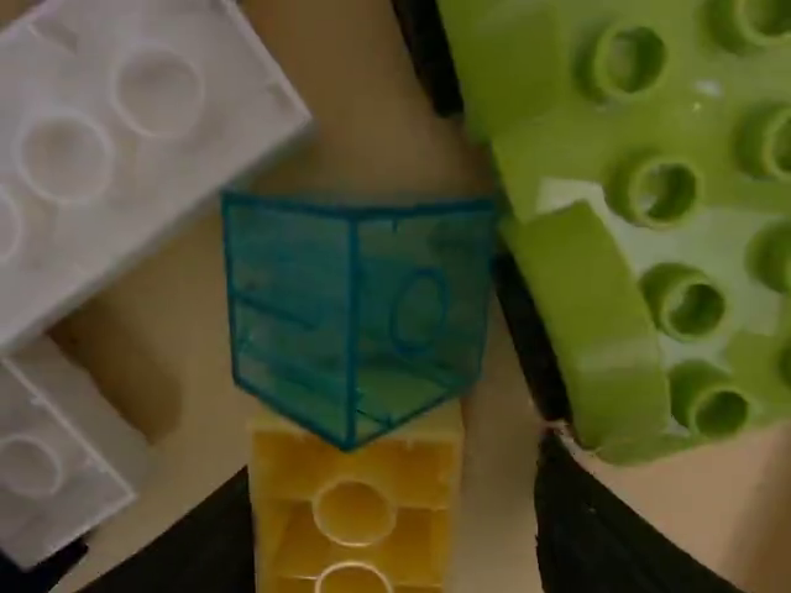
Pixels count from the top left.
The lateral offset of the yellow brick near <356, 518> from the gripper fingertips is 0.8 cm left.
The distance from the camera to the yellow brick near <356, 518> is 7.4 cm.
